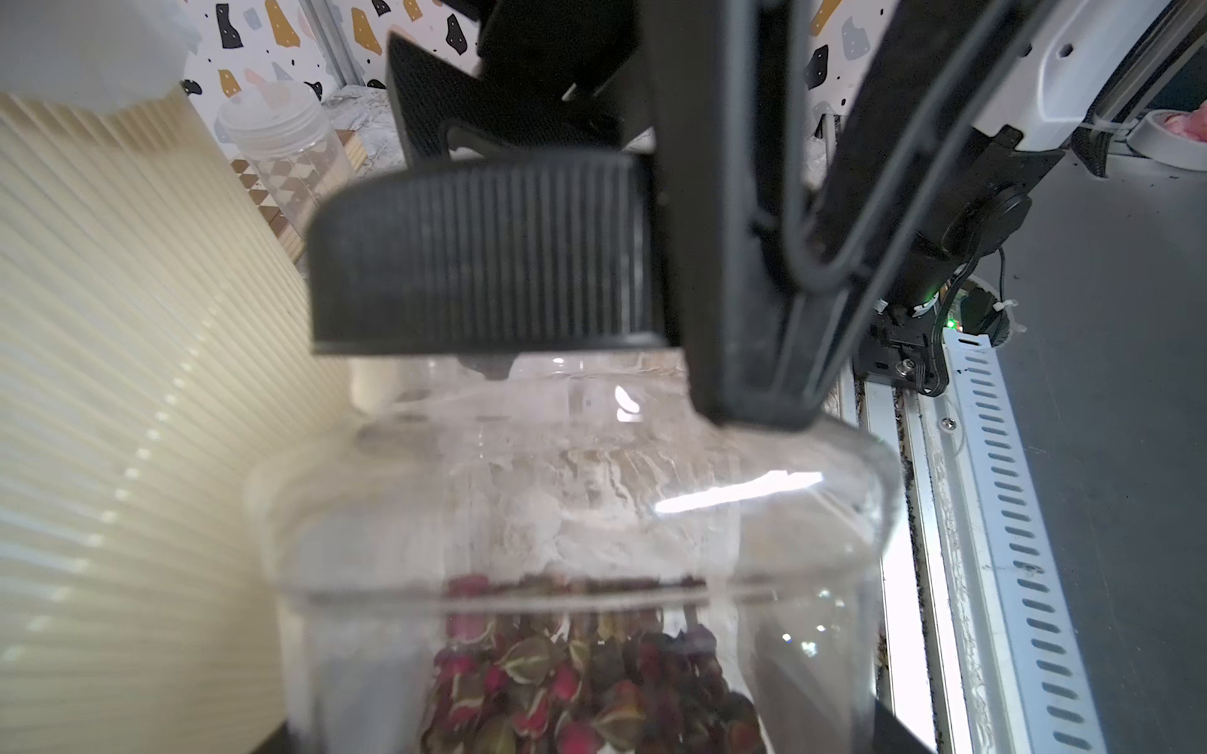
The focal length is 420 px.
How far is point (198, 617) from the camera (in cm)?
10.9
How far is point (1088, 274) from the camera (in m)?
0.424
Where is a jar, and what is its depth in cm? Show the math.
Pixel: (274, 121)
Edges: (255, 172), (329, 121)
Apparent size = √((329 - 255)² + (172 - 121)²) = 90 px
Actual size ≈ 5.3 cm
Distance from the camera = focal length · actual size / apparent size = 420 · 5.3 / 90 = 24.7 cm
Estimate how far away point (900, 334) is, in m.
0.361
